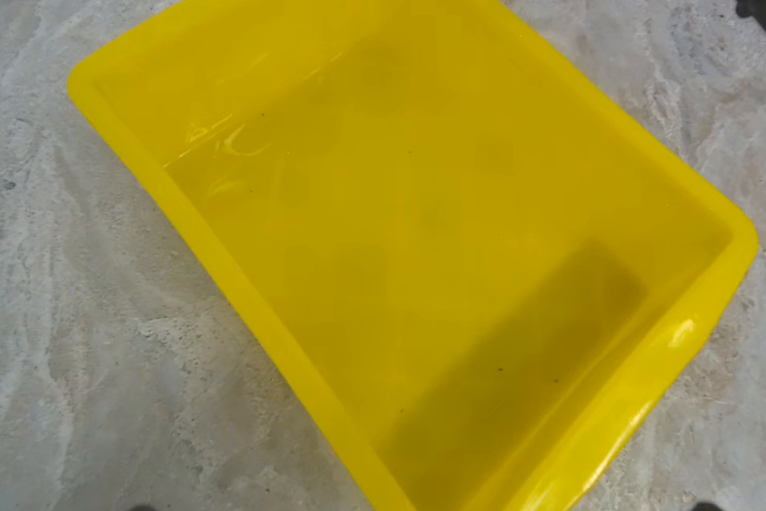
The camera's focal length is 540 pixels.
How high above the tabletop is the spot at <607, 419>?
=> About 2.9 inches
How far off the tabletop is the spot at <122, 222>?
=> About 0.0 inches
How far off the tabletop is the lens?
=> About 10.2 inches
